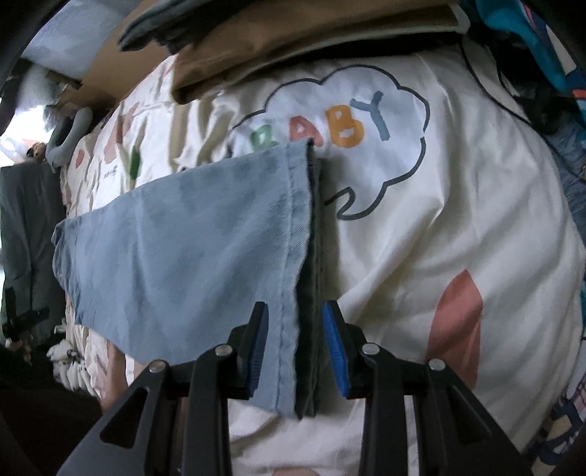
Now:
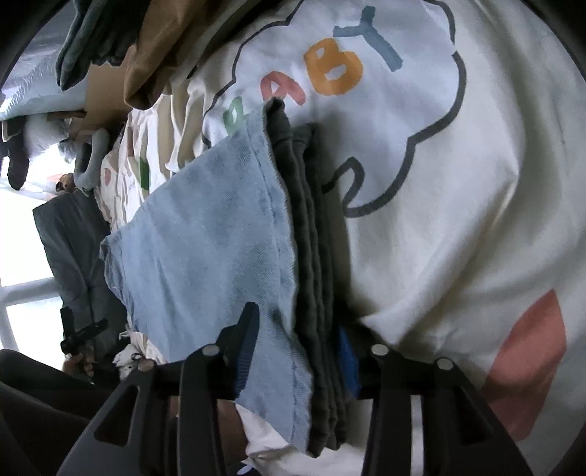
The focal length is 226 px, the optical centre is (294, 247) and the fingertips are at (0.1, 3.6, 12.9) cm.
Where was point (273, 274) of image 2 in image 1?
[280, 253]
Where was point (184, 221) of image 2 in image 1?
[186, 211]
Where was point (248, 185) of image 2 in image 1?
[267, 190]
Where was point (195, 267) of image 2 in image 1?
[191, 251]
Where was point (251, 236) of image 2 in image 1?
[265, 227]
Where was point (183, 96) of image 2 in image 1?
[207, 105]
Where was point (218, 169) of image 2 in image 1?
[243, 173]
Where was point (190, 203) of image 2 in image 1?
[201, 195]
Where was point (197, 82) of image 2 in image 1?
[228, 100]
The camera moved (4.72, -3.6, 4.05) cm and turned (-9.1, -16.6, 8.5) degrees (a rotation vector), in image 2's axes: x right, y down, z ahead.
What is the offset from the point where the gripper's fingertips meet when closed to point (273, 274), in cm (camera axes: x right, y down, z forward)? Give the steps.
In image 1: (280, 253)
Lens distortion: small
With the camera's turn undone = (280, 253) rotated by (9.1, 16.6, -8.5) degrees = (345, 214)
Disparity in x = 345 - 273 = 72 px
Pixels from centre = 345 - 294 = 51 px
Depth = (focal length · move right - pixels from centre · move ahead) / disparity = (226 · 4.72 - 51 · 4.05) / 72 = (1066.72 - 206.55) / 72 = 860.17 / 72 = 11.9 cm
Right of the camera = (x - centre x) · depth / focal length = (273 - 294) · 11.9 / 226 = -1.1 cm
Down from the camera = (y - centre y) · depth / focal length = (274 - 247) · 11.9 / 226 = 1.4 cm
Offset = (right, down, depth) - fingertips = (-1.1, 1.4, 11.9) - (0.1, 3.6, 12.9) = (-1.2, -2.2, -1.0) cm
Would the fingertips close on that exact spot? no
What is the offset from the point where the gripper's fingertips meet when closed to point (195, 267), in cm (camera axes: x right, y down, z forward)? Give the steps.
In image 1: (191, 251)
Lens distortion: small
With the camera's turn undone = (191, 251) rotated by (9.1, 16.6, -8.5) degrees = (261, 225)
Disparity in x = 261 - 195 = 66 px
Pixels from centre = 261 - 294 = -33 px
Depth = (focal length · move right - pixels from centre · move ahead) / disparity = (226 · 4.72 - (-33) · 4.05) / 66 = (1066.72 - (-133.65)) / 66 = 1200.37 / 66 = 18.2 cm
Right of the camera ≈ -8.5 cm
Down from the camera ≈ 1.7 cm
Offset = (right, down, depth) - fingertips = (-8.5, 1.7, 18.2) - (0.1, 3.6, 12.9) = (-8.6, -1.9, 5.3) cm
Would the fingertips close on that exact spot? no
